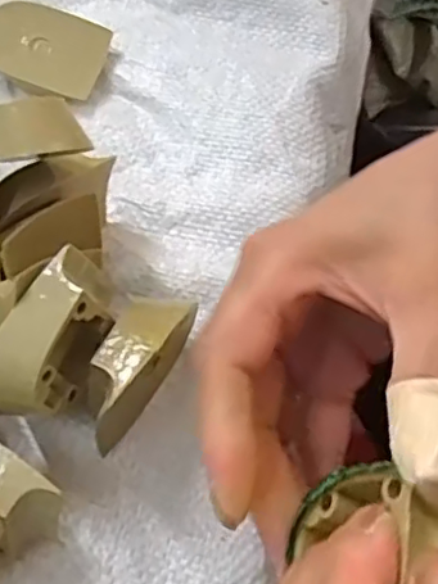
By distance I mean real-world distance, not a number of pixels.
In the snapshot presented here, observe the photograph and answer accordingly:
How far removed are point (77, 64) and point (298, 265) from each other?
18.3 centimetres

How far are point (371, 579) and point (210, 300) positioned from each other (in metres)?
0.146

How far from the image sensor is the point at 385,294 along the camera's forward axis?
20.1 centimetres

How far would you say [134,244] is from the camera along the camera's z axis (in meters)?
0.306

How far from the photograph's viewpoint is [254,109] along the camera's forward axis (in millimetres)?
324

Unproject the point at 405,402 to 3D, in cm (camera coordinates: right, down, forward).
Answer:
(4.4, 2.5, 18.1)

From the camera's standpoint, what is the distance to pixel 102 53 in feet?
1.090

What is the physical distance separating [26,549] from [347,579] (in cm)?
14.0

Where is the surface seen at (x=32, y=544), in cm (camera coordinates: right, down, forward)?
(-6.5, 8.5, 26.7)

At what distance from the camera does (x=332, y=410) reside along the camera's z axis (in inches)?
9.58

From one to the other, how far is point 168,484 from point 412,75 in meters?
0.803

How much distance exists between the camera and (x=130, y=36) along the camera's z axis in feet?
1.120

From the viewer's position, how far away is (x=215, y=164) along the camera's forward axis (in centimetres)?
31.8

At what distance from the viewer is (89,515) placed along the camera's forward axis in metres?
0.267

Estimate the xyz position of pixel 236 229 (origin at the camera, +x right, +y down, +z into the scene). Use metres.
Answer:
(0.007, -0.028, 0.307)

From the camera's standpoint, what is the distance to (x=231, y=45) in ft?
1.118

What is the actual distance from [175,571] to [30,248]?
0.120 meters
